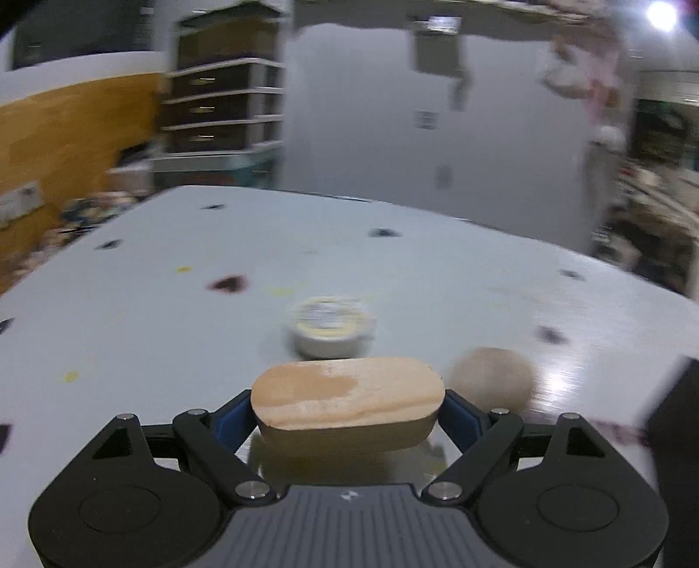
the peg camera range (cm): not in this picture
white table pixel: column 153, row 306
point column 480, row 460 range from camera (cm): 7.1
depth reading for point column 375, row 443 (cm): 12.0
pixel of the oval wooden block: column 348, row 398
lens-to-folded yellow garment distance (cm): no folded yellow garment in view
